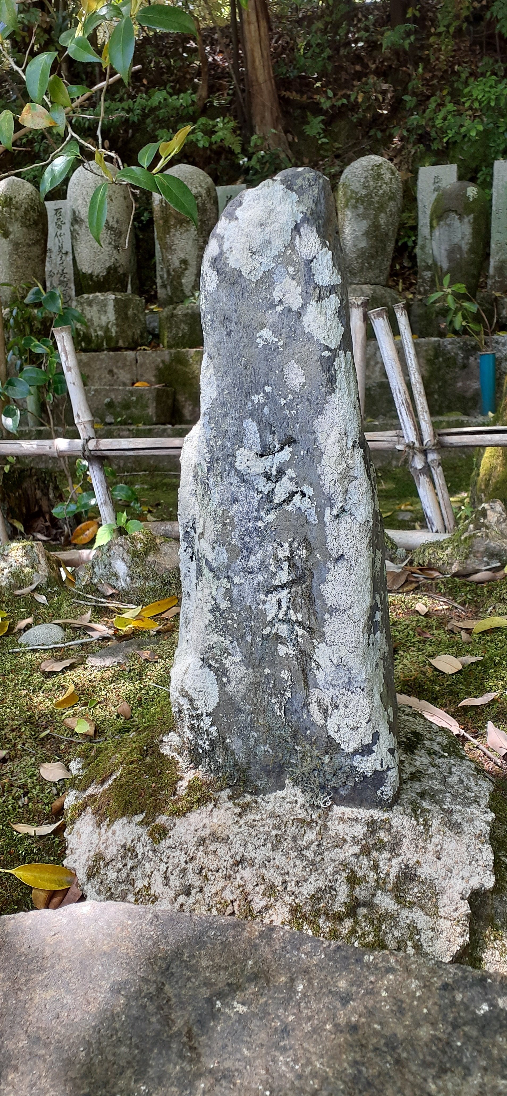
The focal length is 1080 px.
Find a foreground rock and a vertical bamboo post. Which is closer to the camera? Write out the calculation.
Foreground rock: at (281, 521), depth ≈ 108.6 cm
Vertical bamboo post: at (425, 415), depth ≈ 207.4 cm
Depths: 108.6 < 207.4
Closer: foreground rock
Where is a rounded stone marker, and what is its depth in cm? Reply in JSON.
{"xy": [182, 236], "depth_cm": 336.1}
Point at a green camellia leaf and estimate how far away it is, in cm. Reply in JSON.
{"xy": [122, 47], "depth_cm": 117.2}
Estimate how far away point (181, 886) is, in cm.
105.8
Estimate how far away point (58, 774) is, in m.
1.332
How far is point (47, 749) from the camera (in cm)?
139.3
